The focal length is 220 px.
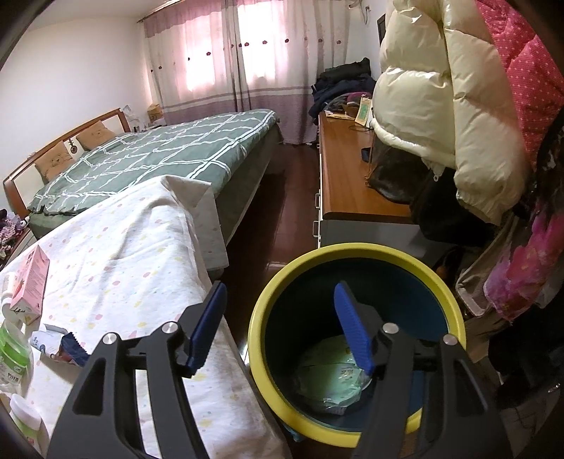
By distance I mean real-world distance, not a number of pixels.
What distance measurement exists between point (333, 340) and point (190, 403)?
29.4 cm

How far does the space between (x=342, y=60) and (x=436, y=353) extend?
307.4 centimetres

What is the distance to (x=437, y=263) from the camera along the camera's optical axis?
0.446 metres

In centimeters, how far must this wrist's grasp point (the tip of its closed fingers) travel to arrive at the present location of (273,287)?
10.1

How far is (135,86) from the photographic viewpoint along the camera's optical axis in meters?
2.145

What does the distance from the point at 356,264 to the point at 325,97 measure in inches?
82.88

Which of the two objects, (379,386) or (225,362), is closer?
(379,386)

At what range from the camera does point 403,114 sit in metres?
0.222

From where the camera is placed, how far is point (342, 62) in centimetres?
205.5

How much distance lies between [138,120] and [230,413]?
11.688 feet

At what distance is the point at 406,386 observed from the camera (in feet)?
0.143

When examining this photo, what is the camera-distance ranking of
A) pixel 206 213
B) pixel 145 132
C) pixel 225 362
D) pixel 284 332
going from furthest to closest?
pixel 145 132, pixel 206 213, pixel 284 332, pixel 225 362

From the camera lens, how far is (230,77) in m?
2.255

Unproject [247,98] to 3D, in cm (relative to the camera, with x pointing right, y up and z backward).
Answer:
(-41.6, 173.6, -242.6)

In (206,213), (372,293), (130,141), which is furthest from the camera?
(130,141)

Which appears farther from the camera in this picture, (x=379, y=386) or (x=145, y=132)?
(x=145, y=132)

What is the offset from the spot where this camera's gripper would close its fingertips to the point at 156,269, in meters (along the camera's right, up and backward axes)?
(-0.127, -0.001, -0.064)

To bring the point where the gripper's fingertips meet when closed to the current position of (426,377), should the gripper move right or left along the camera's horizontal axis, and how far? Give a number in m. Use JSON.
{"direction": "right", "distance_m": 0.055}

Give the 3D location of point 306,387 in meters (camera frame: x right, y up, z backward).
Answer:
(0.042, -0.244, -0.274)

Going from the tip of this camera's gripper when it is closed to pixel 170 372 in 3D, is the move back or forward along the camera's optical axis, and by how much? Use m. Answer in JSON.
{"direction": "back", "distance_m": 0.079}

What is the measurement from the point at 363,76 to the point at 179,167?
2062 millimetres

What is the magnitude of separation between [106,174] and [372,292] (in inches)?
62.82

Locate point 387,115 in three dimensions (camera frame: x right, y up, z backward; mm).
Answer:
(159, 172, -258)

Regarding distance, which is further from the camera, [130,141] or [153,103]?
[153,103]

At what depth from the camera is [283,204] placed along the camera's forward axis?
1745 mm

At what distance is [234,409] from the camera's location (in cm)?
10.3

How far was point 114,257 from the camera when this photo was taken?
0.199 metres
